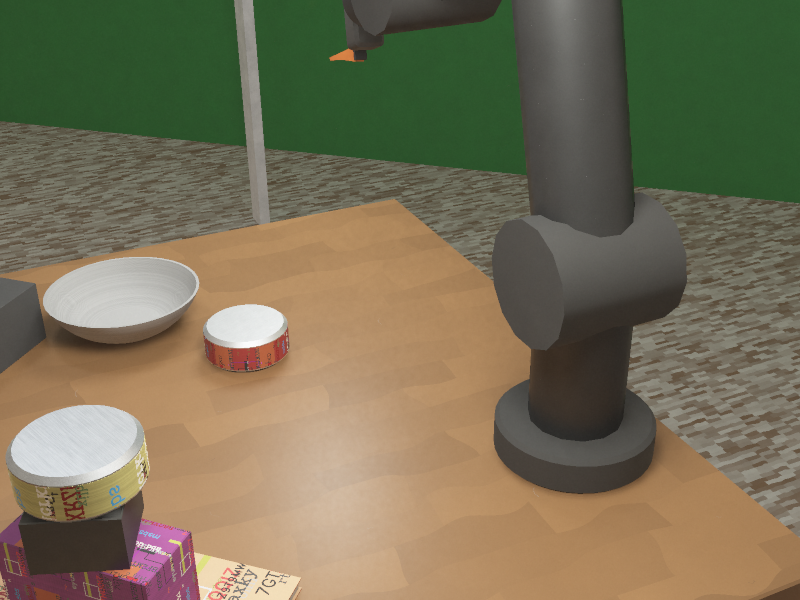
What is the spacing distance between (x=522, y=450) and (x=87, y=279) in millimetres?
548

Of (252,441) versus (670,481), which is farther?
(252,441)

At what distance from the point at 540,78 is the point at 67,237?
3070 mm

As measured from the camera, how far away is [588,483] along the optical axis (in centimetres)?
84.7

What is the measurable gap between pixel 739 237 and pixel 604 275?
2908mm

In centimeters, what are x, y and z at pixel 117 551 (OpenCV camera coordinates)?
(-17.8, 15.9, 65.4)

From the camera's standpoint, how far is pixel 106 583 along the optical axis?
66.4 cm

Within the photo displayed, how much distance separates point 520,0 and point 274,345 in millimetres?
430

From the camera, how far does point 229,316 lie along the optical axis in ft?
3.466

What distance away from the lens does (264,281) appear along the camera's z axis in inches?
47.26

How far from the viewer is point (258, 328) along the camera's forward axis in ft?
3.393

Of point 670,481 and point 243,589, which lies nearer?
point 243,589

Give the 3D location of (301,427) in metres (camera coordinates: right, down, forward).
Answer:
(-0.090, 0.116, 0.944)

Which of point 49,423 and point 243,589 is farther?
point 243,589

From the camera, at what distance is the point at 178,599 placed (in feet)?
2.275

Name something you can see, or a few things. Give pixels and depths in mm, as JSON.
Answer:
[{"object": "bowl", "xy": [122, 298], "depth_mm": 1150}]

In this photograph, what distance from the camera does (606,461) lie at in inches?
33.10

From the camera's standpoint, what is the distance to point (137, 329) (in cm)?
103.5
